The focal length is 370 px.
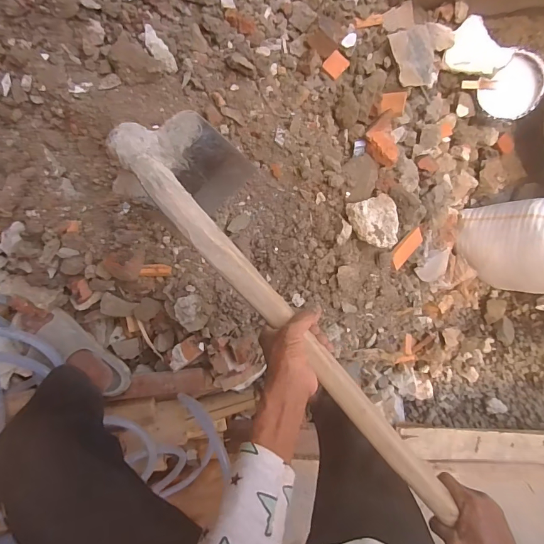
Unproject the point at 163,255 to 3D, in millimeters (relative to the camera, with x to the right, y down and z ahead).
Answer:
(-235, -36, 809)

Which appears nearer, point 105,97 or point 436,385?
point 105,97

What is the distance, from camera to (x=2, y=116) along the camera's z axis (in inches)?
27.25

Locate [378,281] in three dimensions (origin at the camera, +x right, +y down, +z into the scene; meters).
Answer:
(0.257, 0.022, 0.900)

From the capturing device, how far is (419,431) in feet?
3.64

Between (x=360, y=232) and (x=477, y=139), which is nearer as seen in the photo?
(x=360, y=232)

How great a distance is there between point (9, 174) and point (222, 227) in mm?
404

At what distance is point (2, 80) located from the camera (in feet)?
2.22

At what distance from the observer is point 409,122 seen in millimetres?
986

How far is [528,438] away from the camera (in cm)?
114.9

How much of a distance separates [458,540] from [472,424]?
0.97 m

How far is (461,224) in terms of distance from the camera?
113.2 cm

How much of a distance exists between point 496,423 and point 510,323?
1.163 feet

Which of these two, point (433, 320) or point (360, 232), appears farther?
point (433, 320)

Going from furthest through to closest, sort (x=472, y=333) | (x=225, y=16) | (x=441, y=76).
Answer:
(x=472, y=333)
(x=441, y=76)
(x=225, y=16)

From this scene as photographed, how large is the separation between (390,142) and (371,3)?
1.125ft

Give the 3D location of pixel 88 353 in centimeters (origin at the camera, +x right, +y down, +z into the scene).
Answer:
(-38.7, 17.3, 79.0)

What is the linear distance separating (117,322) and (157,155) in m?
0.57

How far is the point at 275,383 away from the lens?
1.388ft

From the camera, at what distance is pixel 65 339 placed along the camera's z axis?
778 mm

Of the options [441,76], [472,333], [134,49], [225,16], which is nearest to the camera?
[134,49]

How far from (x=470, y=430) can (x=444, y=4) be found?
48.18 inches

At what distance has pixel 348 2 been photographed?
0.88 m
